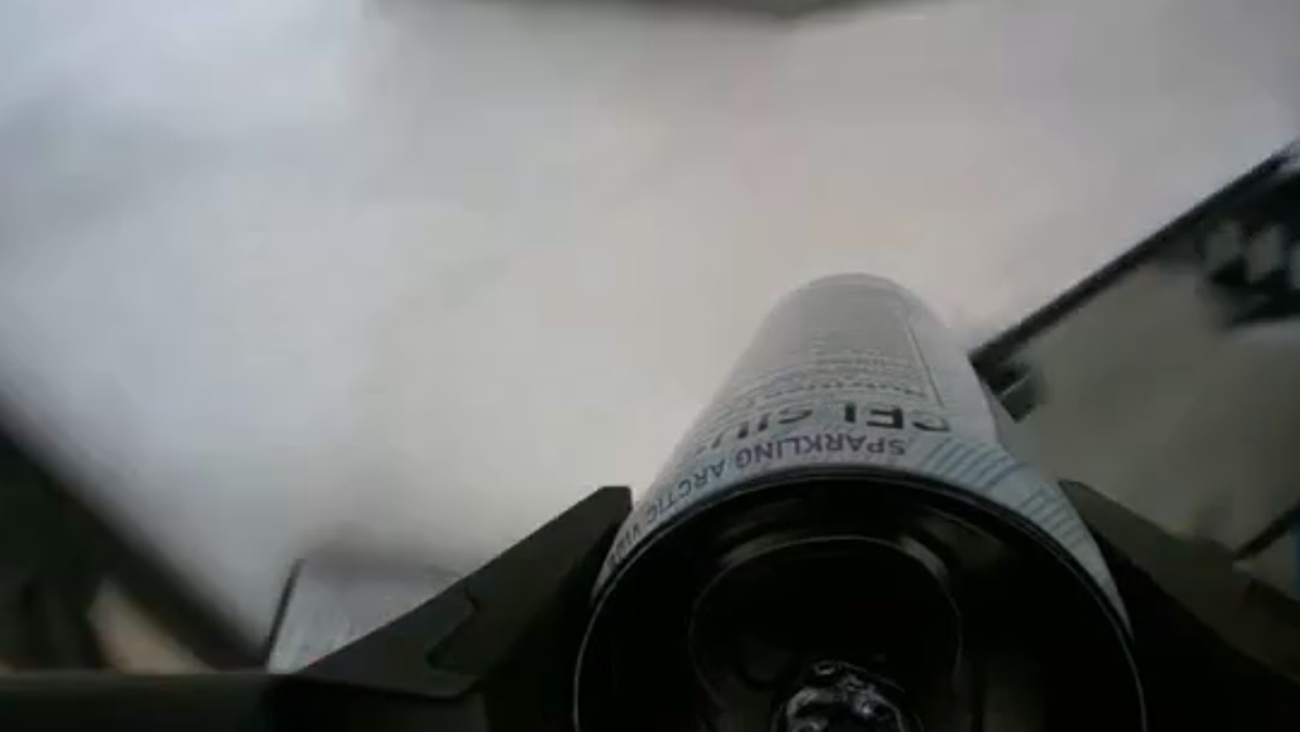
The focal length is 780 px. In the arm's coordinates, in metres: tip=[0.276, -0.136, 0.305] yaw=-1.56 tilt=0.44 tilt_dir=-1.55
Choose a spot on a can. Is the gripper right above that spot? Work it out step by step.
Can: pixel (858, 521)
Spot straight below the gripper: (486, 228)
Gap right in the picture ≈ -0.015 m (as if seen from straight overhead; perspective puts the point's pixel right of the landing spot)
Gap up in the picture ≈ 0.020 m (as if seen from straight overhead; perspective puts the point's pixel below the landing spot)
Picture right, in the arm's axes = (cos(yaw), sin(yaw)) = (cos(-1.56), sin(-1.56)) = (0.011, -1.000)
Picture up, in the arm's axes = (-sin(yaw), cos(yaw)) = (1.000, 0.011)
Move = gap right · picture right + gap up · picture up = -0.015 · (0.011, -1.000) + 0.020 · (1.000, 0.011) = (0.020, 0.015) m
New position = tip + move = (0.276, -0.136) + (0.020, 0.015) = (0.296, -0.121) m
Distance to move = √(0.020² + 0.015²) = 0.025 m
Lined up (within 0.02 m)? 0.025 ≥ 0.02, so no
